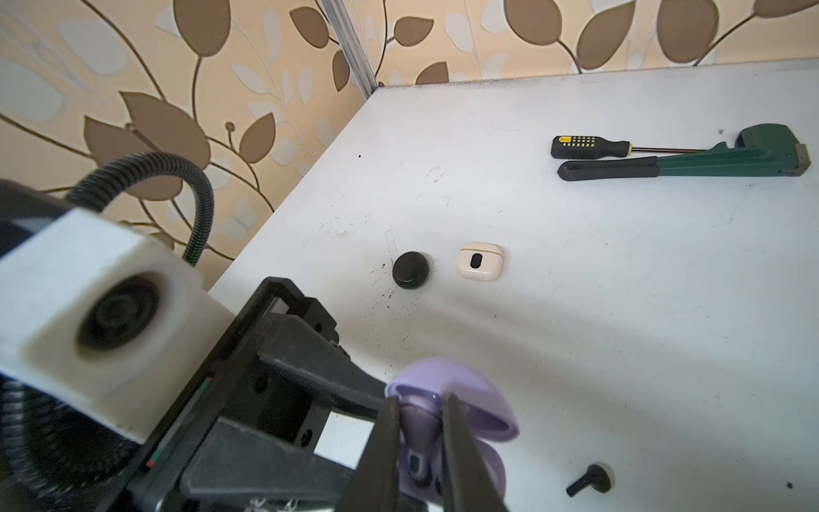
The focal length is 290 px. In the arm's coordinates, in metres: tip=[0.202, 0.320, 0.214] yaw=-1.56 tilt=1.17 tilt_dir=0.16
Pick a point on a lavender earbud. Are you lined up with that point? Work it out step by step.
Lavender earbud: pixel (418, 426)
Spot straight below the gripper: (494, 461)
Gap right in the image ≈ 0.000 m
Gap up in the image ≈ -0.004 m
Image right, in the arm's axes = (cos(yaw), sin(yaw)) = (cos(-1.56), sin(-1.56)) = (0.011, -1.000)
Image up, in the arm's axes = (-sin(yaw), cos(yaw)) = (1.000, 0.011)
Move = gap right × image right + gap up × image up = 0.000 × (0.011, -1.000) + (-0.004) × (1.000, 0.011) = (-0.004, 0.000) m
Target = tip + move = (0.202, 0.320) + (-0.004, 0.000) = (0.198, 0.320) m
Distance to move = √((-0.004)² + 0.000²) = 0.004 m
Lined up (within 0.02 m)? 0.004 < 0.02, so yes
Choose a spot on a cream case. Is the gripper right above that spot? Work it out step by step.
Cream case: pixel (480, 260)
Spot straight below the gripper: (494, 461)
Gap right in the image ≈ 0.018 m (as if seen from straight overhead; perspective puts the point's pixel left of the landing spot)
Gap up in the image ≈ 0.179 m
Image right, in the arm's axes = (cos(yaw), sin(yaw)) = (cos(-1.56), sin(-1.56)) = (0.011, -1.000)
Image up, in the arm's axes = (-sin(yaw), cos(yaw)) = (1.000, 0.011)
Move = gap right × image right + gap up × image up = 0.018 × (0.011, -1.000) + 0.179 × (1.000, 0.011) = (0.179, -0.016) m
Target = tip + move = (0.202, 0.320) + (0.179, -0.016) = (0.381, 0.304) m
Distance to move = √(0.179² + (-0.016)²) = 0.180 m
Lined up (within 0.02 m)? 0.180 ≥ 0.02, so no
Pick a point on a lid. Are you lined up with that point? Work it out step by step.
Lid: pixel (469, 399)
Spot straight below the gripper: (494, 461)
Gap right in the image ≈ 0.017 m (as if seen from straight overhead; perspective puts the point's pixel left of the landing spot)
Gap up in the image ≈ 0.003 m
Image right, in the arm's axes = (cos(yaw), sin(yaw)) = (cos(-1.56), sin(-1.56)) = (0.011, -1.000)
Image up, in the arm's axes = (-sin(yaw), cos(yaw)) = (1.000, 0.011)
Move = gap right × image right + gap up × image up = 0.017 × (0.011, -1.000) + 0.003 × (1.000, 0.011) = (0.003, -0.017) m
Target = tip + move = (0.202, 0.320) + (0.003, -0.017) = (0.205, 0.303) m
Distance to move = √(0.003² + (-0.017)²) = 0.017 m
Lined up (within 0.02 m)? 0.017 < 0.02, so yes
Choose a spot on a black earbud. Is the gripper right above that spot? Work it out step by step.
Black earbud: pixel (592, 479)
Spot straight below the gripper: (494, 461)
Gap right in the image ≈ 0.073 m
Gap up in the image ≈ -0.013 m
Image right, in the arm's axes = (cos(yaw), sin(yaw)) = (cos(-1.56), sin(-1.56)) = (0.011, -1.000)
Image up, in the arm's axes = (-sin(yaw), cos(yaw)) = (1.000, 0.011)
Move = gap right × image right + gap up × image up = 0.073 × (0.011, -1.000) + (-0.013) × (1.000, 0.011) = (-0.012, -0.073) m
Target = tip + move = (0.202, 0.320) + (-0.012, -0.073) = (0.190, 0.247) m
Distance to move = √((-0.012)² + (-0.073)²) = 0.074 m
Lined up (within 0.02 m)? 0.074 ≥ 0.02, so no
